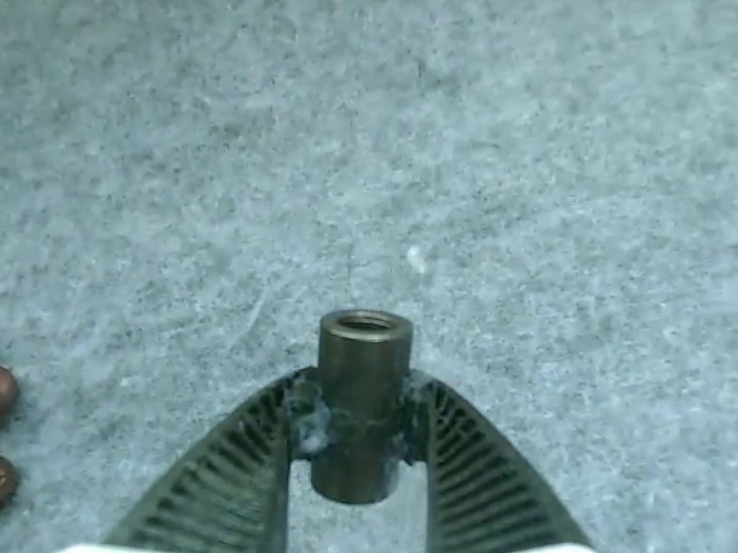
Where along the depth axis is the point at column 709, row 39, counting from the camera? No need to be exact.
7 inches.
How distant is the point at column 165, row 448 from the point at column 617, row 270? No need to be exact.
About 6 inches.
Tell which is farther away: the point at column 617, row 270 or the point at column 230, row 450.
The point at column 617, row 270 is further away.
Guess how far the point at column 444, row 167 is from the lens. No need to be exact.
Maybe 7 inches.
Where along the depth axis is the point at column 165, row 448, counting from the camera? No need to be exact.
7 inches.
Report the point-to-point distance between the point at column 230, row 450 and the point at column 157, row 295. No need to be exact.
Around 4 inches.
